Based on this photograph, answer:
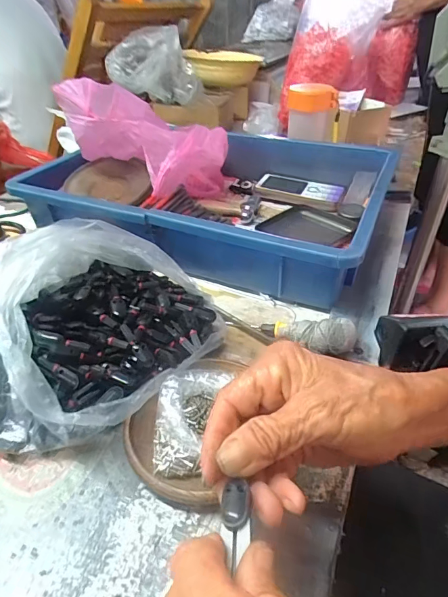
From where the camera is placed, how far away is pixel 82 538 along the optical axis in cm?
24.8

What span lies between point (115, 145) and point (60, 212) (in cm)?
10.8

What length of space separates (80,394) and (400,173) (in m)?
0.598

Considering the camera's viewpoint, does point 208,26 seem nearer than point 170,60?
No

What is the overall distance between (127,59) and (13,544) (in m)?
0.782

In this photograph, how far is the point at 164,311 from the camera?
0.372 m

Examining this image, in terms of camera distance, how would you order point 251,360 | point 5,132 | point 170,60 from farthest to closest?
point 5,132
point 170,60
point 251,360

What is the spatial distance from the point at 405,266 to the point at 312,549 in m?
0.772

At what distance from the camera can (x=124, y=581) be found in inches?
9.03

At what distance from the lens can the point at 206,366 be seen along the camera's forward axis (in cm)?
33.4

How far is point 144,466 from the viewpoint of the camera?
0.871 feet

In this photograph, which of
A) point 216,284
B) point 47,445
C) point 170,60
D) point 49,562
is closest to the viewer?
point 49,562

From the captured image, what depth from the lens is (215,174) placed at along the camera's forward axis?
593mm

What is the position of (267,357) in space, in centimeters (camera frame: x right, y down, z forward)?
(2.4, 3.2, 22.3)

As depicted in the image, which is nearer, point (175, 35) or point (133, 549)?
point (133, 549)

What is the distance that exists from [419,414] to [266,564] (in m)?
0.103

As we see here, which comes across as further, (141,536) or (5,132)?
(5,132)

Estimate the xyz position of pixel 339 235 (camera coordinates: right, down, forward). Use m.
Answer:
(0.144, -0.079, 0.503)

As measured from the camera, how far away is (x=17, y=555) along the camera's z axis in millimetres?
242

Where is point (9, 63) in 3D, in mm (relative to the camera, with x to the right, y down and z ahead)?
(-619, -677, 1163)

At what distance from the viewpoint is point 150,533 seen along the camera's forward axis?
24.8cm

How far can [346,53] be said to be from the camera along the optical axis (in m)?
0.767

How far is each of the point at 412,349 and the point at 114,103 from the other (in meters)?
0.451
